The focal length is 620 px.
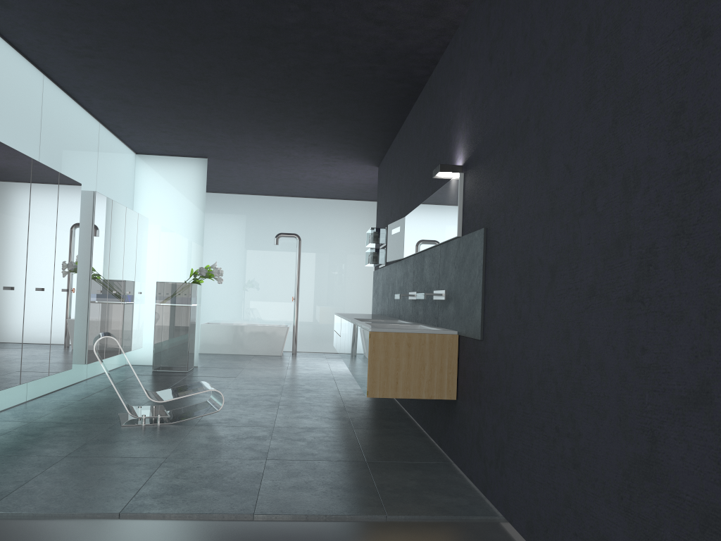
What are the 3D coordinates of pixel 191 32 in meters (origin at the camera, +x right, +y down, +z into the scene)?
(-1.60, -2.39, 5.92)

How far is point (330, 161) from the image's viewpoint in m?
11.3

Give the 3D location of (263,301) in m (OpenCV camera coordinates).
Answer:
(-2.35, 0.41, 15.13)

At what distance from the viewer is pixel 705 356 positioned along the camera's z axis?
1.99 metres

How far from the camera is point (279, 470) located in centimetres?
472

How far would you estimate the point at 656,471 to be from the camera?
2.24 meters

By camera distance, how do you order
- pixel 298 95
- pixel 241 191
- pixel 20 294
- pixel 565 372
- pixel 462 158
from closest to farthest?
pixel 565 372 → pixel 462 158 → pixel 20 294 → pixel 298 95 → pixel 241 191

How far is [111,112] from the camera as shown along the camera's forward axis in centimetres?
869

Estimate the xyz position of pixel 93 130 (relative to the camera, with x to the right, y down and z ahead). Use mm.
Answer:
(-3833, -2206, 8978)

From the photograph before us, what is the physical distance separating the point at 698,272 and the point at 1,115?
6542 mm

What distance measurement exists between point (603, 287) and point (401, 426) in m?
4.19

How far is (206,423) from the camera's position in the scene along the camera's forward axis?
20.7ft

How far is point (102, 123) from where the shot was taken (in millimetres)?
9294

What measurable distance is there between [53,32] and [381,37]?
3182mm

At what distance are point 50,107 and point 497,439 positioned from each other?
256 inches

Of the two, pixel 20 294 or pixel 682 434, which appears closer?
pixel 682 434

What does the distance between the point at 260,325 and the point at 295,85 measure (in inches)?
304

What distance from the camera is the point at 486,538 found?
3547 mm

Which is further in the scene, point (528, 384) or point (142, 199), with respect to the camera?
point (142, 199)

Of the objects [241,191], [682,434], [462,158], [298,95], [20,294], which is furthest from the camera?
[241,191]

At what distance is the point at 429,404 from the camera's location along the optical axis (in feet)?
20.2

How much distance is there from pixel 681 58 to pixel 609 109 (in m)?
0.52

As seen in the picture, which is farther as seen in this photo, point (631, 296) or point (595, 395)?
point (595, 395)
